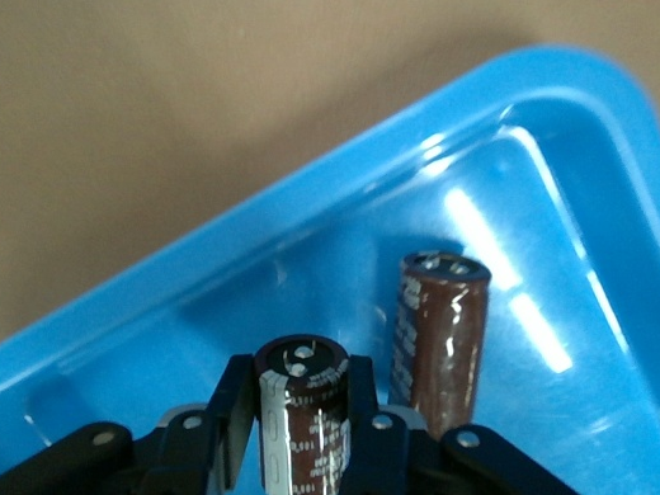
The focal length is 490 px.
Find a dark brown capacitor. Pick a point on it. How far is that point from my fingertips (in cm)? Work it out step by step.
Where the fingertips would meet: at (299, 401), depth ≈ 16.4 cm
Dark brown capacitor: at (443, 286), depth ≈ 15.1 cm
Forward = object depth − fingertip depth = 15.1 − 16.4 = -1.3 cm
Right of the fingertips ≈ 4.5 cm
Down from the fingertips ≈ -4.1 cm
Total distance = √(forward² + right² + down²) = √((-1.3)² + 4.5² + (-4.1)²) = 6.2 cm
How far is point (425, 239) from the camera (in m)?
0.175
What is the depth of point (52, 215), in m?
0.172
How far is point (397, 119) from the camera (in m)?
0.135
